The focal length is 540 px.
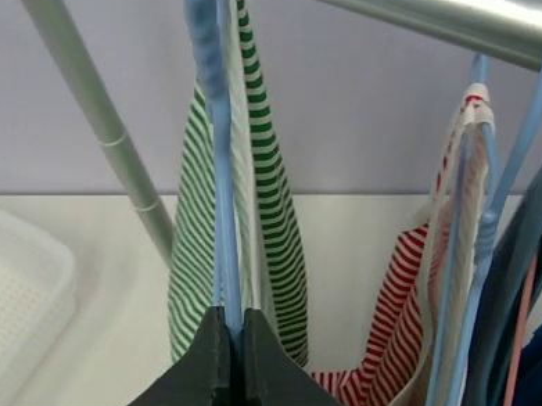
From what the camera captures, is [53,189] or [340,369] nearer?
[340,369]

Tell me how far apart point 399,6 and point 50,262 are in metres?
0.582

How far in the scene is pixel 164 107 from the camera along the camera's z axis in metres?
0.622

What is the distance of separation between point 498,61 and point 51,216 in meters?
0.601

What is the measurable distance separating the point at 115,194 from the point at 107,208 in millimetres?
25

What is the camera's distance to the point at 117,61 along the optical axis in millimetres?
570

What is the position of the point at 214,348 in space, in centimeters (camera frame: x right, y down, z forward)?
(-1.2, 2.9, 10.8)

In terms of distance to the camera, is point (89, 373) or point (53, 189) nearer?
point (89, 373)

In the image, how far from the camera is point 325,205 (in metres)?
0.725

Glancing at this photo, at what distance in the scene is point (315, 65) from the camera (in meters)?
0.556

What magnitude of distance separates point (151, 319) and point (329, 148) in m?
0.300

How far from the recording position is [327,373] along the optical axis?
58.6 centimetres

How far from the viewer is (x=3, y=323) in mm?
673

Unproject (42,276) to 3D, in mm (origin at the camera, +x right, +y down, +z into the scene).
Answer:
(-294, 94, 678)

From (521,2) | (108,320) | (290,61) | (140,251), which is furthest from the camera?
(140,251)

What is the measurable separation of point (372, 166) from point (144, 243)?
31.3cm

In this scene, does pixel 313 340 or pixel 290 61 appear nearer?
pixel 290 61

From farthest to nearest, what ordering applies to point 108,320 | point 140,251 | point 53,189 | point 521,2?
1. point 53,189
2. point 140,251
3. point 108,320
4. point 521,2

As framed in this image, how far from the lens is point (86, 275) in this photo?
2.318ft

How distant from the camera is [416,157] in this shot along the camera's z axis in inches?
25.91

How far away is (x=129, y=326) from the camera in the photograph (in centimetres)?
65.5

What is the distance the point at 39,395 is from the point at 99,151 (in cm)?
31.2

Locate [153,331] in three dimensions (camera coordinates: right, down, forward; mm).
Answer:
(-144, 158, 647)
